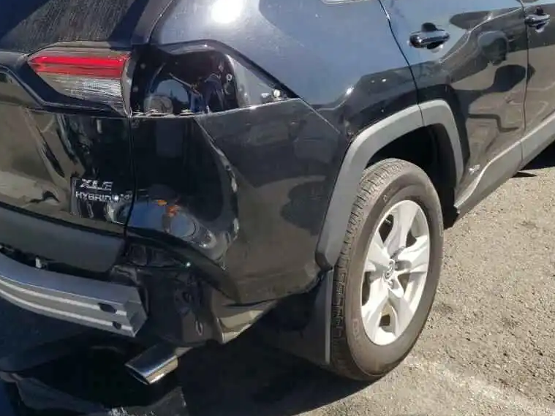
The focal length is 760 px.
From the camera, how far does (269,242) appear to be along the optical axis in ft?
7.58

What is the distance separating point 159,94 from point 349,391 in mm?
1559

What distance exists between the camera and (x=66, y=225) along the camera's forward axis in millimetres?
2353

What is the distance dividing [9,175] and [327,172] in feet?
3.41

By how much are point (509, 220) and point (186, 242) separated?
2909mm

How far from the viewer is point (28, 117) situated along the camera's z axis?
7.45ft

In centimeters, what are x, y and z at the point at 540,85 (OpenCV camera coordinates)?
(137, -64, 404)

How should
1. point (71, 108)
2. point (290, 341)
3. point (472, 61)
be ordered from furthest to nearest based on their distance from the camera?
point (472, 61)
point (290, 341)
point (71, 108)

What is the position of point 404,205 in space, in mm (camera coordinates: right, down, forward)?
(483, -11, 2963)

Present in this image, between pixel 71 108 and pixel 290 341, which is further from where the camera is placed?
pixel 290 341

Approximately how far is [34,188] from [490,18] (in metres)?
2.16

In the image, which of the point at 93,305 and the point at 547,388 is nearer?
the point at 93,305

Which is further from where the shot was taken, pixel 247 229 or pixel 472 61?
pixel 472 61

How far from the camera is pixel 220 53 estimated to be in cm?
214

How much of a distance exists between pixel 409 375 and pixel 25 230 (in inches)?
64.8

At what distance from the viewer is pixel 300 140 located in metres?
2.33

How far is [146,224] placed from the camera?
216 centimetres

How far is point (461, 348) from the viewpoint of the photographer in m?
3.32

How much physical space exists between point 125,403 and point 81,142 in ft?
2.93

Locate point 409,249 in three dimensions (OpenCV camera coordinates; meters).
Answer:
(0.52, 0.16, 3.07)

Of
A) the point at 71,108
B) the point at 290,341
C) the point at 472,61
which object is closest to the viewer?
the point at 71,108

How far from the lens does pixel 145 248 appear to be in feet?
7.26

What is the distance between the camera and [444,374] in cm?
315
